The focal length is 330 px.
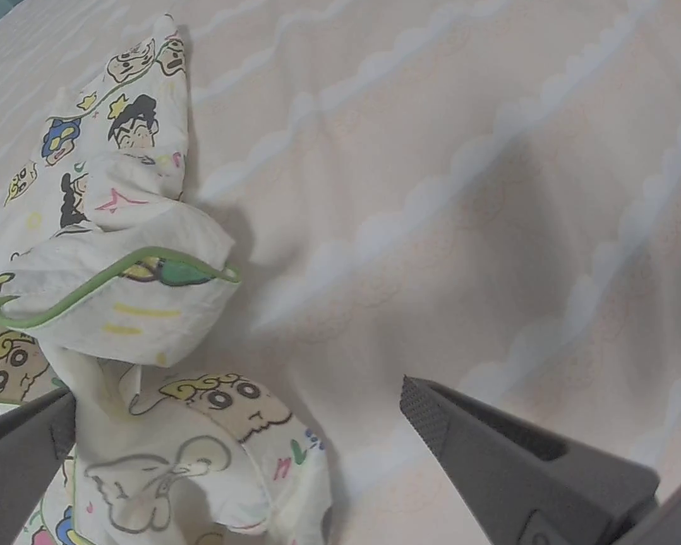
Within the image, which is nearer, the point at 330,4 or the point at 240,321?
the point at 240,321

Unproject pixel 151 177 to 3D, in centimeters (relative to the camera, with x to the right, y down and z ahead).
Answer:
(-9.2, -4.6, 13.8)

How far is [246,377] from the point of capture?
13.5 cm

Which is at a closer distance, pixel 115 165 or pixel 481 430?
pixel 481 430

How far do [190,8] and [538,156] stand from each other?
302 millimetres

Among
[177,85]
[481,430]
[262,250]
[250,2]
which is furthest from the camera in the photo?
[250,2]

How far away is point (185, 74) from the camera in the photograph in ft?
0.620

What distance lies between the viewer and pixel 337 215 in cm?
15.2

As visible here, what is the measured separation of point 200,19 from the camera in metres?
0.211

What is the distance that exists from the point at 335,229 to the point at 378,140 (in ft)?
0.170

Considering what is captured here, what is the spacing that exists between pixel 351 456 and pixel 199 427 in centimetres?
6.1

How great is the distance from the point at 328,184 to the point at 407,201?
0.125ft

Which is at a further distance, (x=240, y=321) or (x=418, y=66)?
(x=418, y=66)

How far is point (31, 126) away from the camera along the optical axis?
21.3cm

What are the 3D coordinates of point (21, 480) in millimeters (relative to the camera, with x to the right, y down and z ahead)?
(-63, 50, 43)

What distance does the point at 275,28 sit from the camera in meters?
0.193

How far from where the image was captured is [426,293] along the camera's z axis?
14.0 centimetres

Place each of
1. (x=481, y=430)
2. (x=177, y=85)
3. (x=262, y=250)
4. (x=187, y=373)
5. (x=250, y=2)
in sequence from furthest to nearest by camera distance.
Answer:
1. (x=250, y=2)
2. (x=177, y=85)
3. (x=262, y=250)
4. (x=187, y=373)
5. (x=481, y=430)

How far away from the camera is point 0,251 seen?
15.7 centimetres

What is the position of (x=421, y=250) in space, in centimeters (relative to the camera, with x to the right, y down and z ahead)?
(3.5, -0.9, 14.5)

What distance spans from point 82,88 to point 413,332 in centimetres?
33.7

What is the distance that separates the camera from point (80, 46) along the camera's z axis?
23.9 cm

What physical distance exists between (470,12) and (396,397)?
0.226 m
